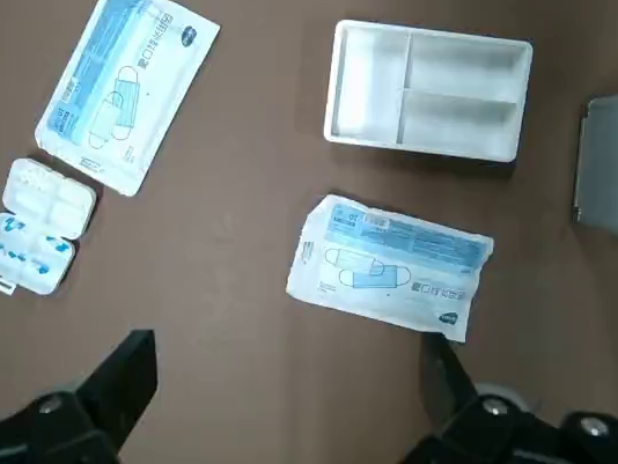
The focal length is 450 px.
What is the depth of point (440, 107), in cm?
56.5
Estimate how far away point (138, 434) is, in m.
0.62
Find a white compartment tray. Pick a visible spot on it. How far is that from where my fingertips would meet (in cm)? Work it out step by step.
Where the fingertips would meet: pixel (290, 338), depth: about 15.6 cm
White compartment tray: pixel (409, 88), depth: about 55.7 cm
Ahead = object depth - fingertip depth = 55.7 - 15.6 = 40.1 cm
Right of the fingertips: about 12.6 cm
Down from the fingertips: about -18.0 cm
Distance = sqrt(ahead^2 + right^2 + down^2) = sqrt(40.1^2 + 12.6^2 + (-18.0)^2) = 45.7 cm
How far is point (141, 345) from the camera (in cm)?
12.9
